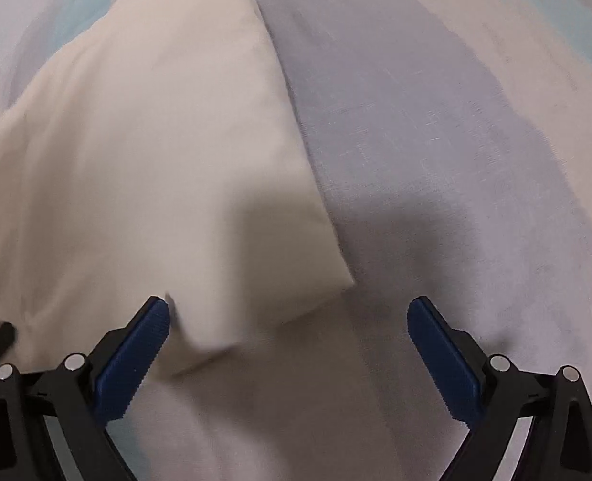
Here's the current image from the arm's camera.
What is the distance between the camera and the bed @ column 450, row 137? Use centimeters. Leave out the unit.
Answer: 11.6
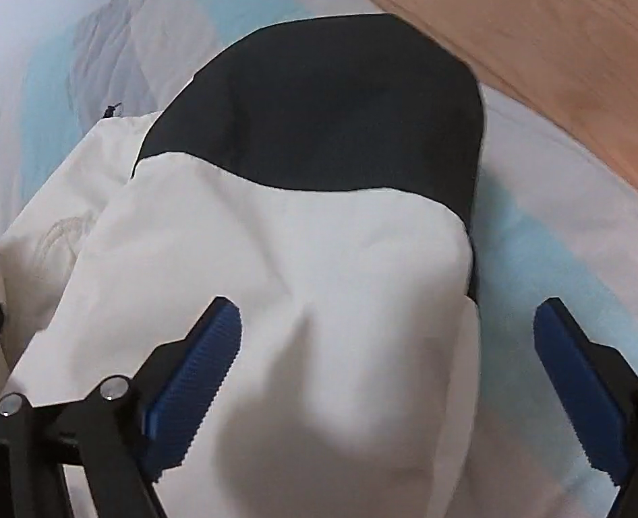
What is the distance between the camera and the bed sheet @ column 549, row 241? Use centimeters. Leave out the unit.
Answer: 32.7
